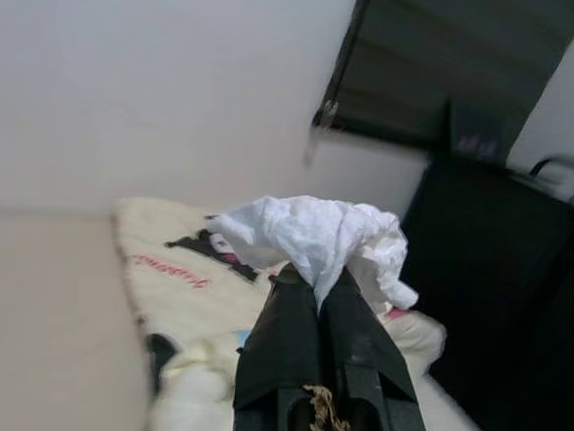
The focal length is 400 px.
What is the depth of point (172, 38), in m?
0.851
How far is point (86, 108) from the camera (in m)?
0.844
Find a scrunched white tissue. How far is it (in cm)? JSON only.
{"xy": [318, 234], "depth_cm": 9.4}
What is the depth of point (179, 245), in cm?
84.3
